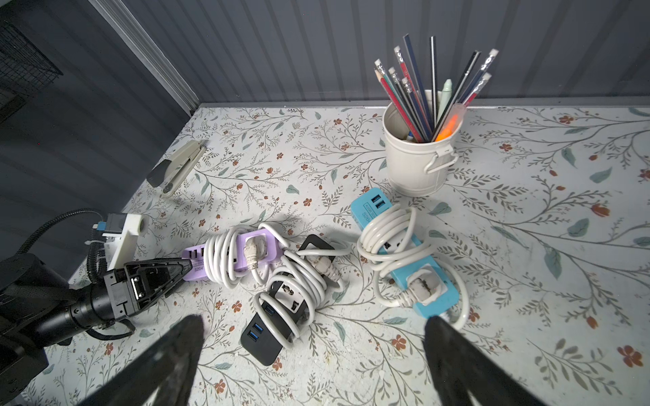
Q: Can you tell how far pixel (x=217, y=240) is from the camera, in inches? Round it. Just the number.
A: 14
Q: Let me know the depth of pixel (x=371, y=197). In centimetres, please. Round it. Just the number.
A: 31
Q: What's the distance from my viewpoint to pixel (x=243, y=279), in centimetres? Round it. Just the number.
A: 39
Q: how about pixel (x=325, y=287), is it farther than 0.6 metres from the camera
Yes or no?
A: no
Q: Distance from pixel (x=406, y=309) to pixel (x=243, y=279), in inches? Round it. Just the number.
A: 10
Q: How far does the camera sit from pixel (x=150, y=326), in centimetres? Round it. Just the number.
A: 40
